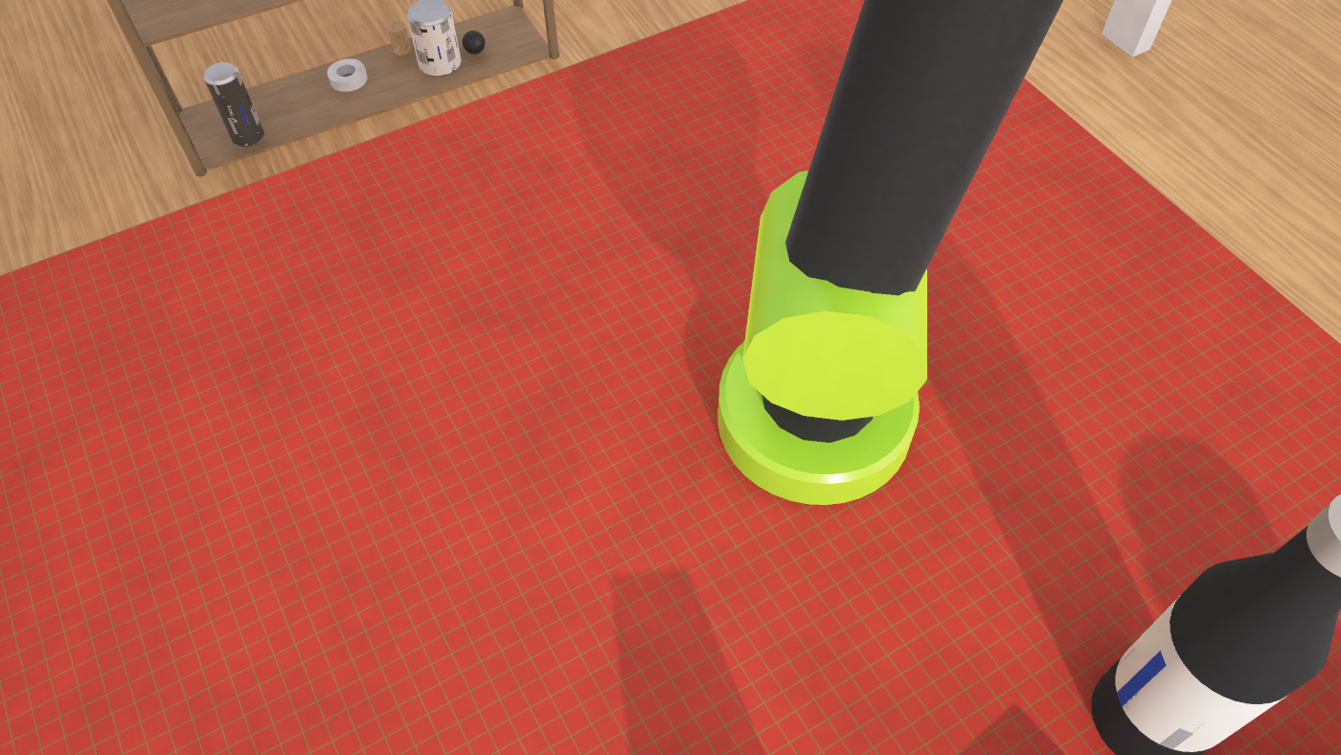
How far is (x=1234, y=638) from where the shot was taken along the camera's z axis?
45.3 cm

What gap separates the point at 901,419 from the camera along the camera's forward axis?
65.7cm

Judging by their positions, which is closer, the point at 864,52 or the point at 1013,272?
the point at 864,52

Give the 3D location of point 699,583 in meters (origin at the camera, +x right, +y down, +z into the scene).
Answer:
(0.018, 0.124, 0.632)

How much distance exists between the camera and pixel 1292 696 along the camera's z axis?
1.940ft

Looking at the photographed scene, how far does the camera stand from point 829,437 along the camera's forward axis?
25.30 inches

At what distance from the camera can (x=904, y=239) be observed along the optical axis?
496 millimetres

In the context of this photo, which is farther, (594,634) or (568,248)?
(568,248)

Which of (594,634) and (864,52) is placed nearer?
(864,52)

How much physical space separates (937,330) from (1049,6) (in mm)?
363

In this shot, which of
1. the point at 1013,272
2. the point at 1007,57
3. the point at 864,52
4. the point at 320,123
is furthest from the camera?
the point at 320,123

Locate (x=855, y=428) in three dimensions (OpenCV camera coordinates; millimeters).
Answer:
(113, 31, 644)

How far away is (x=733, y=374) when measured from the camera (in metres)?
0.678

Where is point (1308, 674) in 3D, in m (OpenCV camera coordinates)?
(0.275, 0.128, 0.453)

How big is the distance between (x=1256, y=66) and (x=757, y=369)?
1689 millimetres

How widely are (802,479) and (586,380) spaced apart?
17.0 cm

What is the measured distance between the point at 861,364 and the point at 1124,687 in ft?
0.703

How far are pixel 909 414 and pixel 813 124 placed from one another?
312 millimetres

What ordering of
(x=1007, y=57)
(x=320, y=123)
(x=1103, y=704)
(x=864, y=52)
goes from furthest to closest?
(x=320, y=123) → (x=1103, y=704) → (x=864, y=52) → (x=1007, y=57)

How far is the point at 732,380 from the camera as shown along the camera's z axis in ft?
2.214

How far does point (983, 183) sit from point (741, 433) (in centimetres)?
32.5

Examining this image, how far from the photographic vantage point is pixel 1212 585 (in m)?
0.468

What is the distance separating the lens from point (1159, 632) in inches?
19.94
